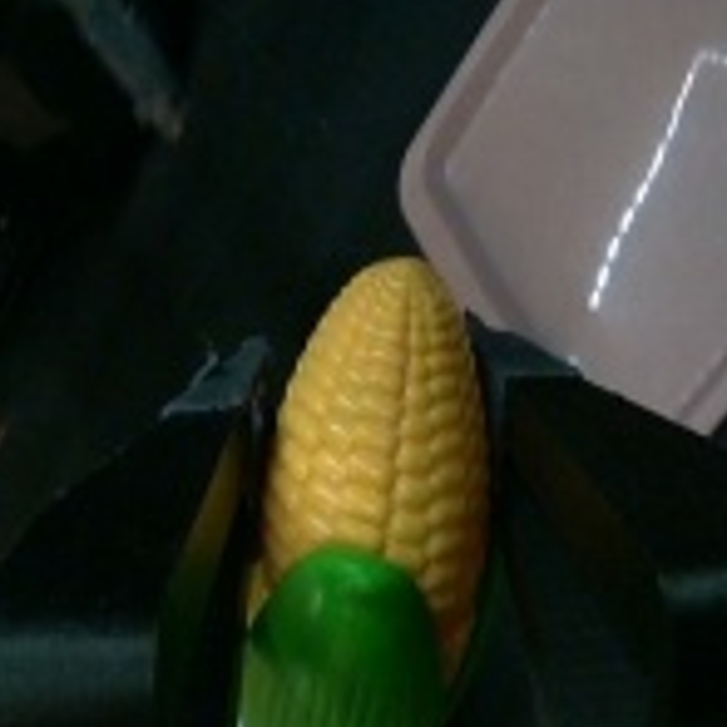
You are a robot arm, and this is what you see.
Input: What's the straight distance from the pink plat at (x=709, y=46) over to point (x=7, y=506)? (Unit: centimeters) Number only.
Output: 41.9
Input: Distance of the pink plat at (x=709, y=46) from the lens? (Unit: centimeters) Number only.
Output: 26.4
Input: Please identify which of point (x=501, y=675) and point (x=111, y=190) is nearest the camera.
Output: point (x=501, y=675)
